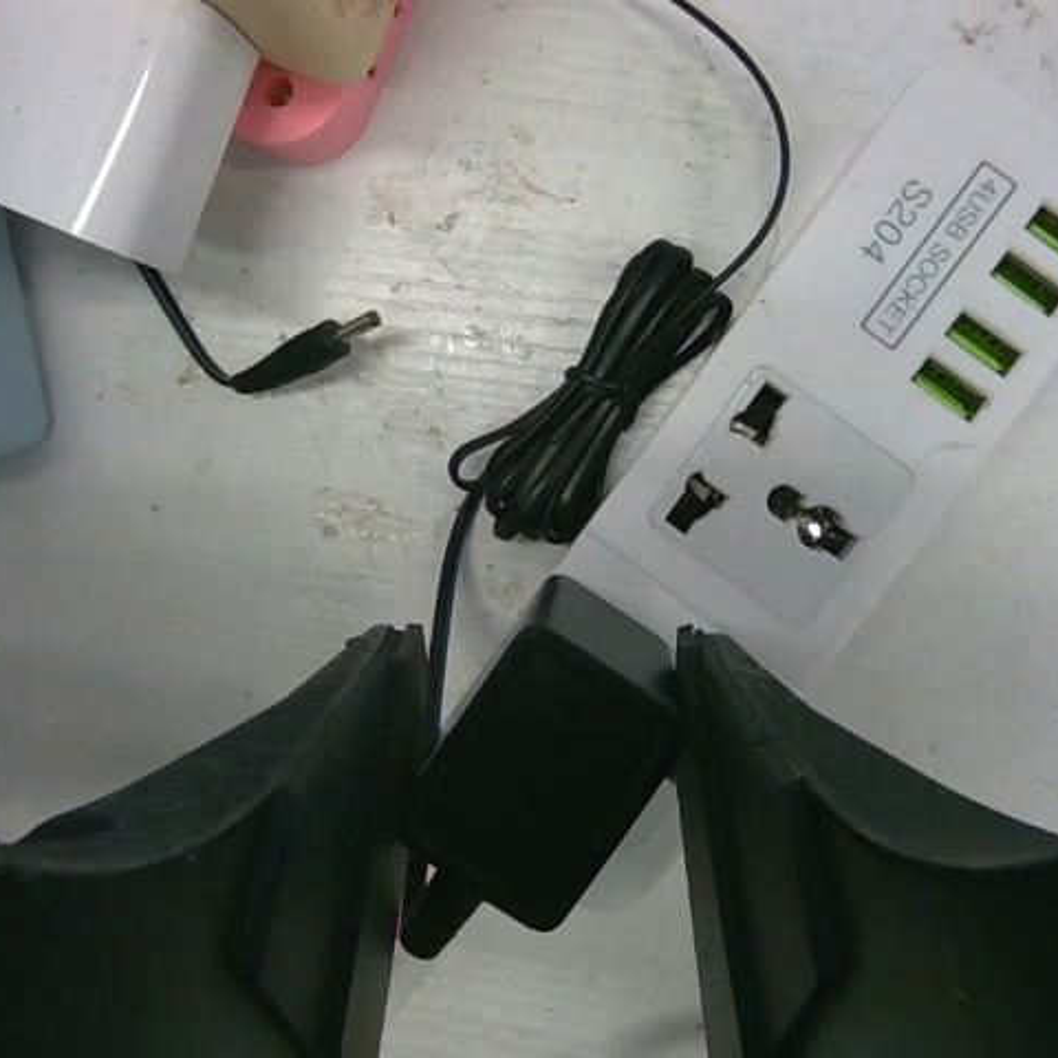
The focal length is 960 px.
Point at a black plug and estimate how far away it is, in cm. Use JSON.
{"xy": [554, 759], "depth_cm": 12.3}
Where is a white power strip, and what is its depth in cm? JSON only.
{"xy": [937, 292], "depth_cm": 16.1}
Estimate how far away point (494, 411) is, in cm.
19.8
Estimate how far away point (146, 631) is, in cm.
20.7
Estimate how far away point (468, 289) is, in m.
0.196
